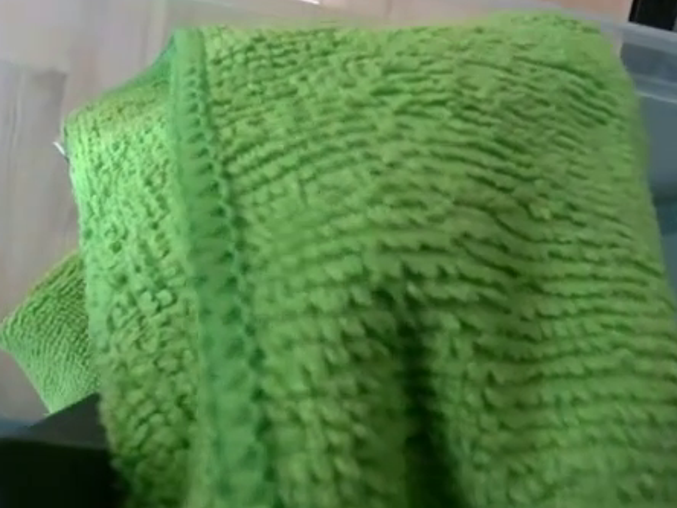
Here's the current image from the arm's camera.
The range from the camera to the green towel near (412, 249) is 5.7 centimetres.
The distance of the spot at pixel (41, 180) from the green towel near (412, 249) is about 24.3 centimetres.
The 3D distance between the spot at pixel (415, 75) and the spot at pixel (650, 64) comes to 25.6 centimetres.
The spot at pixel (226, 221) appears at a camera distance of 6.2 centimetres.
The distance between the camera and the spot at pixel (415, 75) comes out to 6.7 centimetres.
